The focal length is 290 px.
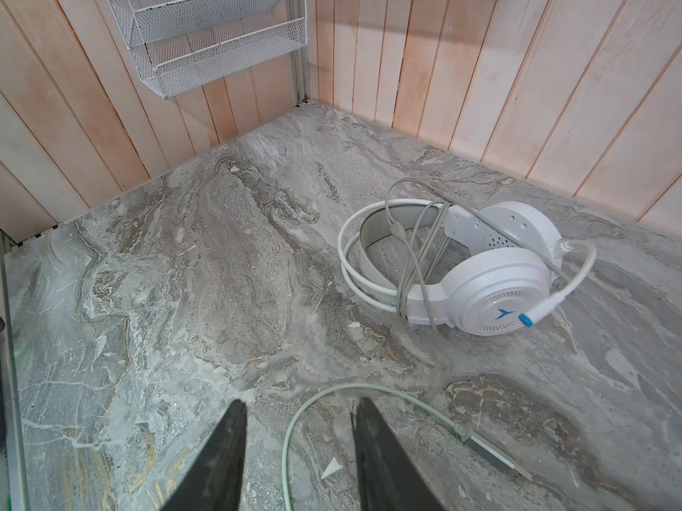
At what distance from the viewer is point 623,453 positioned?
0.276 metres

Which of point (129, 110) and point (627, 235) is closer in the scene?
point (627, 235)

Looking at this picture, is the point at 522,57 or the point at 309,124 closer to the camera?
the point at 522,57

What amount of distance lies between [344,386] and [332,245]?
0.183m

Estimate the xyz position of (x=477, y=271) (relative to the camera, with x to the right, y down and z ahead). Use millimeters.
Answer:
(118, 13, 276)

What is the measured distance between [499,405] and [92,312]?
479 mm

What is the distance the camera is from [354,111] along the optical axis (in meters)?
0.715

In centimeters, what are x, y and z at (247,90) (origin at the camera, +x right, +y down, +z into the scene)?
(-23.5, -38.6, 67.6)

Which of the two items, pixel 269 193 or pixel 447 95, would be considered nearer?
pixel 269 193

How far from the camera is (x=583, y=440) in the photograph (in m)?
0.280

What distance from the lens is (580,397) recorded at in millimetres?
302

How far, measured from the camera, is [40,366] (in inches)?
11.48

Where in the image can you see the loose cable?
(430,411)

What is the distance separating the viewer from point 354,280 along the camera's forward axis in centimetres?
37.8

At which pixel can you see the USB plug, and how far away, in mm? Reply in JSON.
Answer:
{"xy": [494, 454], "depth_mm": 268}

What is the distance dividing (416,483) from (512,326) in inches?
11.31

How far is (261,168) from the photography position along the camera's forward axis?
21.40 inches

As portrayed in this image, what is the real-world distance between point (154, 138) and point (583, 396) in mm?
774

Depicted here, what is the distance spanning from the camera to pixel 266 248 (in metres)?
0.411
